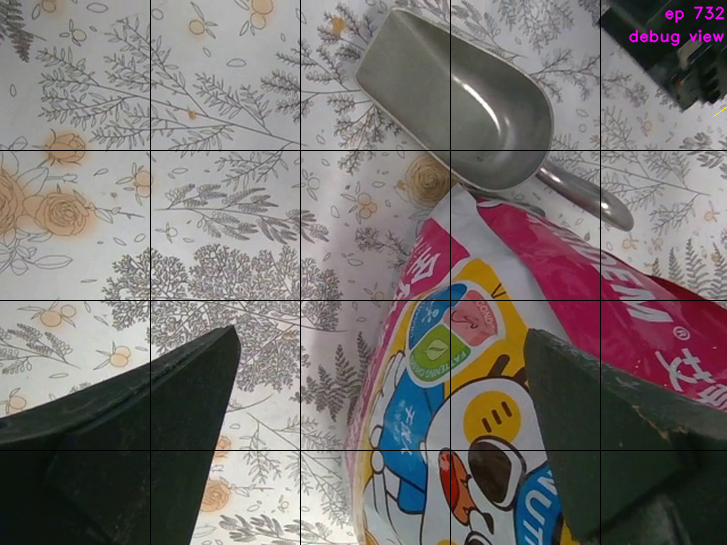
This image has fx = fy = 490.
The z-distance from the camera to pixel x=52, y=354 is 32.0 centimeters.
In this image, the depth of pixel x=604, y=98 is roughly 37.2 centimeters.
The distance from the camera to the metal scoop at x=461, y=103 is 34.7 centimeters.
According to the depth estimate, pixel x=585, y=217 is 38.9 centimeters from the camera.
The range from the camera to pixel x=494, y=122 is 35.6 centimeters.
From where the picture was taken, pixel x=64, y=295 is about 31.5 centimeters away.
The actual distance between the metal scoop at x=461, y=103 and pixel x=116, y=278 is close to 26.2 centimeters.
